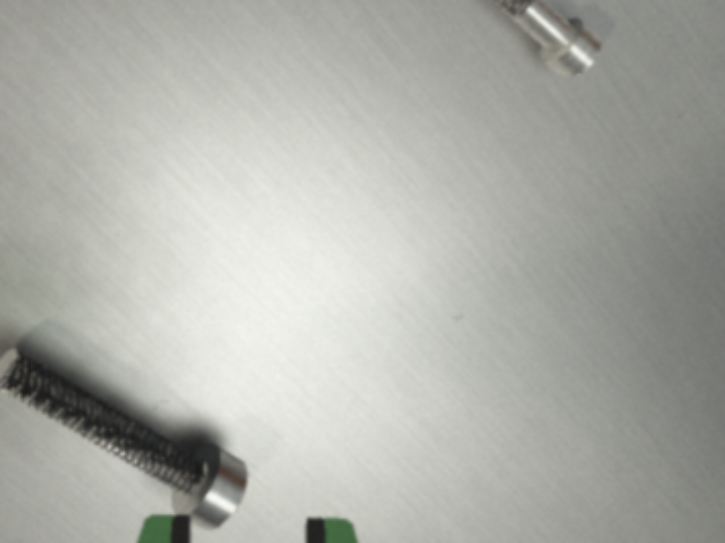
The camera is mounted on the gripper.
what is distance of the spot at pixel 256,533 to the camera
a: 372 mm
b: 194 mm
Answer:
b
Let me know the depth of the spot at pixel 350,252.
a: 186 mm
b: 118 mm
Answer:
a
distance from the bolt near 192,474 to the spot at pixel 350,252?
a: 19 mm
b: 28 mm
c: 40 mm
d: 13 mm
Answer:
c
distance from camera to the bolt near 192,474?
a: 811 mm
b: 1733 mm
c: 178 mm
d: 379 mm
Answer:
c
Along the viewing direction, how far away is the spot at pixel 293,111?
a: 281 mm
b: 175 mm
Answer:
b
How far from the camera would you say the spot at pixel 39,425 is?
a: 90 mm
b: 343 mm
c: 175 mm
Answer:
c
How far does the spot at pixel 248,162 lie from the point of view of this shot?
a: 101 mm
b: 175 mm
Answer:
b
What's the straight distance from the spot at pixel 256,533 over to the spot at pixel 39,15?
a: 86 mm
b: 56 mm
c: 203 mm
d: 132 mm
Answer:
a
